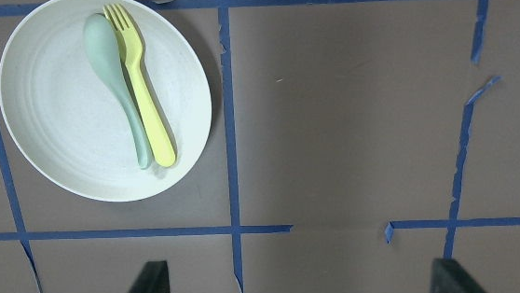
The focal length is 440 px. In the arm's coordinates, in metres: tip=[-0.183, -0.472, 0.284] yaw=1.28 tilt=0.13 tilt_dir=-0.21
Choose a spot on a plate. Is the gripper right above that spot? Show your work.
Plate: pixel (66, 122)
Going straight down, the gripper lands at: (281, 105)
Error right in the picture ≈ -0.218 m
Error up in the picture ≈ -0.013 m
Picture right, in the arm's axes = (cos(yaw), sin(yaw)) = (cos(1.28), sin(1.28)) = (0.287, 0.958)
Picture up, in the arm's axes = (-sin(yaw), cos(yaw)) = (-0.958, 0.287)
Move = error right * picture right + error up * picture up = -0.218 * (0.287, 0.958) + (-0.013) * (-0.958, 0.287) = (-0.050, -0.213) m
Target = tip + move = (-0.183, -0.472) + (-0.050, -0.213) = (-0.233, -0.685) m
Distance to move = sqrt((-0.050)^2 + (-0.213)^2) = 0.219 m
Lined up (within 0.02 m)? 0.219 >= 0.02, so no
